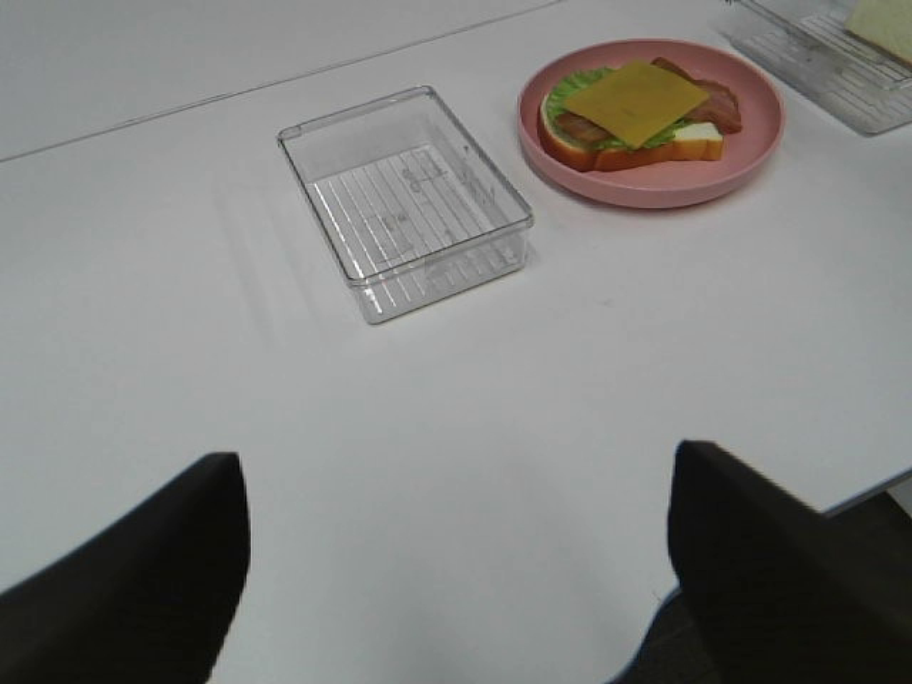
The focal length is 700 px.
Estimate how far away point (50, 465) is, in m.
0.423
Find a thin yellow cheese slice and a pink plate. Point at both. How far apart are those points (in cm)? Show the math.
Thin yellow cheese slice: pixel (641, 99), depth ≈ 57.0 cm
Pink plate: pixel (670, 184), depth ≈ 54.1 cm
Offset in the image plane ≈ 7.5 cm
Depth offset = 57.0 − 54.1 = 2.9 cm
Total distance = √(offset in the image plane² + depth offset²) = √(7.5² + 2.9²) = 8.0 cm
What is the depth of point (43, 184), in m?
0.611
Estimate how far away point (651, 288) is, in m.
0.481
